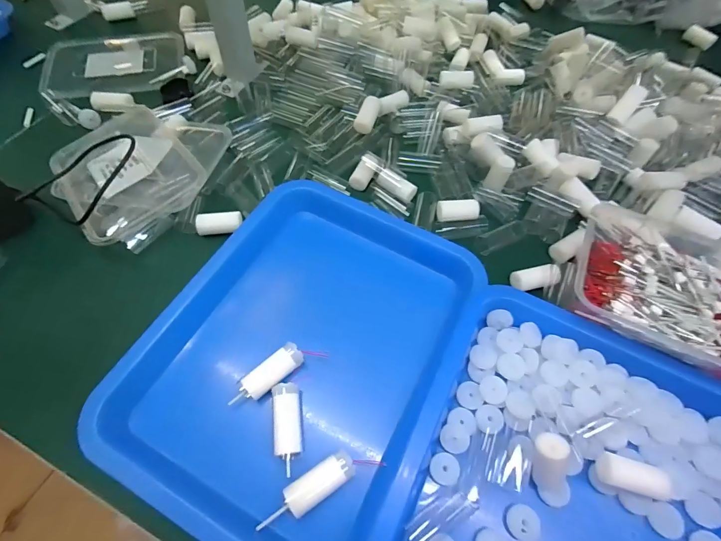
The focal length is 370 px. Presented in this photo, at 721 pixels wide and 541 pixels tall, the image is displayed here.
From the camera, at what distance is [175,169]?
37.3 cm

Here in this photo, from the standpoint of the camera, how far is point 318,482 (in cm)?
24.6

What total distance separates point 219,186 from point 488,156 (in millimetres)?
285

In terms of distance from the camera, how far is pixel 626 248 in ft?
1.079

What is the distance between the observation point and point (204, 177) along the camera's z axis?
35.5 cm

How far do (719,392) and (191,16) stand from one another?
0.763m

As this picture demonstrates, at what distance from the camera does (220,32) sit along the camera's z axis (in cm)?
43.1

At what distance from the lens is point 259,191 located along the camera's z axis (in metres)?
0.394

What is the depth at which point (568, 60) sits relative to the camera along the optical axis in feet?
1.659

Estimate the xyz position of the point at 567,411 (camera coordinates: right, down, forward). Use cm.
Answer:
(16.1, 10.9, 28.5)

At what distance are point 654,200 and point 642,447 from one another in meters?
0.245

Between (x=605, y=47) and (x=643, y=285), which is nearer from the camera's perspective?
(x=643, y=285)

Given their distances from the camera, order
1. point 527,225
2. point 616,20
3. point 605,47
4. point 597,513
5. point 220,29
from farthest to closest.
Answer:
1. point 616,20
2. point 605,47
3. point 220,29
4. point 527,225
5. point 597,513

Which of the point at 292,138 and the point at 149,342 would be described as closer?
the point at 149,342

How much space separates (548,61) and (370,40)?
0.249 metres

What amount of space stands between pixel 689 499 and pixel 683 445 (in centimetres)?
3.6

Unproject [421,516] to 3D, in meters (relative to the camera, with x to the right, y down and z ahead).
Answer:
(0.042, 0.169, 0.252)

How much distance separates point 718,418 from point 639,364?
0.068 metres

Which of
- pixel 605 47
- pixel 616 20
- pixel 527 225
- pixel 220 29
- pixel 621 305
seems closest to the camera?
pixel 621 305

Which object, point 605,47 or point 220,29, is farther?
point 605,47

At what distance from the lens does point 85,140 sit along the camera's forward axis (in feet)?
1.328

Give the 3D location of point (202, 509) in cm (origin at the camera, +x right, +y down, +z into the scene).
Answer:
(-10.5, 15.9, 24.5)

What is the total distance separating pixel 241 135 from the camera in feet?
1.374
